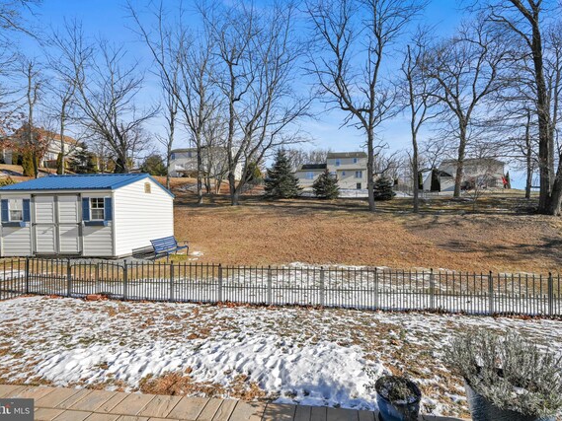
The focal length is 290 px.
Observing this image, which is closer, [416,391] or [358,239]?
[416,391]

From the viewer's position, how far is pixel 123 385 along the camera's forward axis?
4.16 m

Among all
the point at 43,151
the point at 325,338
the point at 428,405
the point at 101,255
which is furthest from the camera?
the point at 43,151

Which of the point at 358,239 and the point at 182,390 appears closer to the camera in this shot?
the point at 182,390

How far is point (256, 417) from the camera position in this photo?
350 centimetres

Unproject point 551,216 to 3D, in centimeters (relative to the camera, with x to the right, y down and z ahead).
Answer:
(1883, 41, 1984)

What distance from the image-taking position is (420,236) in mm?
18468

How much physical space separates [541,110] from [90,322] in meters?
26.4

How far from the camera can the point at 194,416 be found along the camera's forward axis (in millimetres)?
3491

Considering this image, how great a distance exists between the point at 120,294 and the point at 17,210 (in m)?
9.59

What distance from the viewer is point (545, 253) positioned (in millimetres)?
14896

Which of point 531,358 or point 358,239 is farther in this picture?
point 358,239

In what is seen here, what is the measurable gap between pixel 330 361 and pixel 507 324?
5.34 metres

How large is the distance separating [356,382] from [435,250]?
45.5 ft

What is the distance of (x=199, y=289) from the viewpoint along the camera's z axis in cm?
914

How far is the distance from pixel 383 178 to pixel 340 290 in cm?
2445

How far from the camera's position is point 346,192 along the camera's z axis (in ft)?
135

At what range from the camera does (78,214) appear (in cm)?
1381

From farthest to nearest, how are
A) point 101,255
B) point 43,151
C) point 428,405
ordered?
point 43,151
point 101,255
point 428,405

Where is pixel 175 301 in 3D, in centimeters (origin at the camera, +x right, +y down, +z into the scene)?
(-317, 272, 858)

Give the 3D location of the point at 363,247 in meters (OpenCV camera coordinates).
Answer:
(4.88, 2.20, 16.79)

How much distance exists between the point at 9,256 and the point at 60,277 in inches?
306

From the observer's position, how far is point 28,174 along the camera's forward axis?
41130 millimetres
